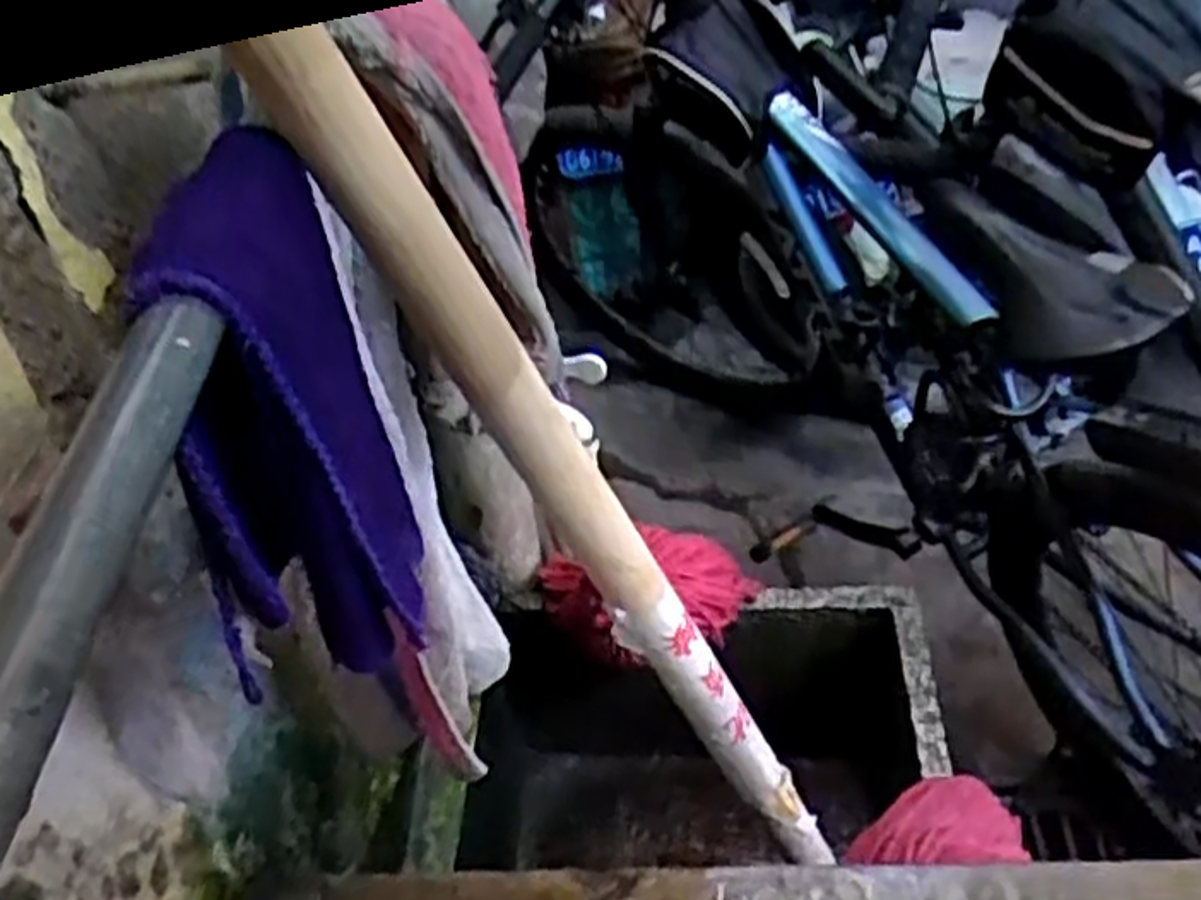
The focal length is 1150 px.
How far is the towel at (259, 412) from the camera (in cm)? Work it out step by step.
Opposite edges: (220, 133), (373, 673)
True size: about 17.7 cm
Apparent size = sqrt((373 - 220)^2 + (673 - 133)^2) = 561 px
Distance from the camera = focal length * true size / apparent size = 1150 * 17.7 / 561 = 36.3 cm
